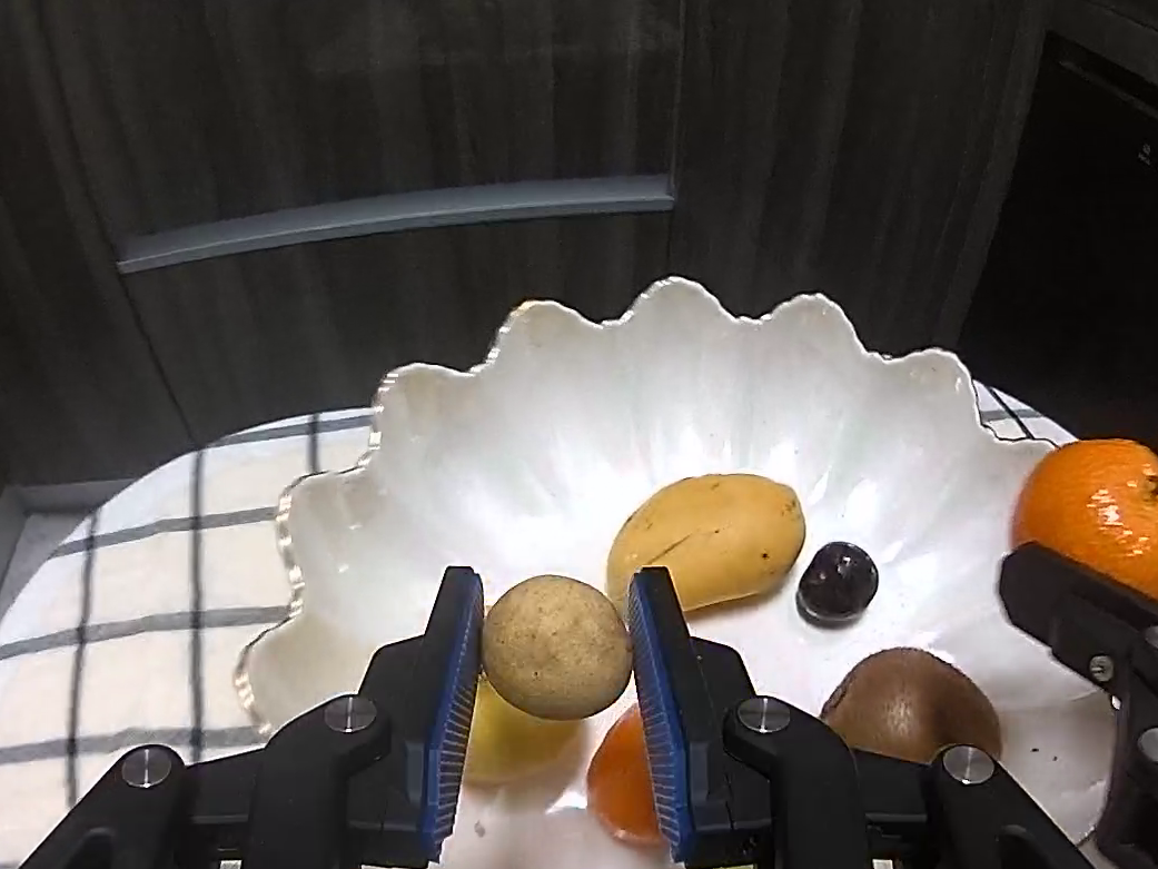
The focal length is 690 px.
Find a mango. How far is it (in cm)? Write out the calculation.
Pixel: (706, 539)
Edge pixels: (610, 548), (805, 540)
Apparent size = √((805 − 610)² + (548 − 540)²) = 195 px
Actual size ≈ 7.1 cm
Distance = focal length × actual size ÷ apparent size = 690 × 7.1 ÷ 195 = 25.1 cm
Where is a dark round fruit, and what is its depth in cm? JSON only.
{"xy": [837, 583], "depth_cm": 22.9}
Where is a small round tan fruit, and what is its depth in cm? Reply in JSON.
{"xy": [556, 647], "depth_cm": 10.4}
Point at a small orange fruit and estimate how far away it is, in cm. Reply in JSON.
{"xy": [625, 782], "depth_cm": 16.7}
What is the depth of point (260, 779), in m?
0.060
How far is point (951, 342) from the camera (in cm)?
80.2
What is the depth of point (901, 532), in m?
0.255
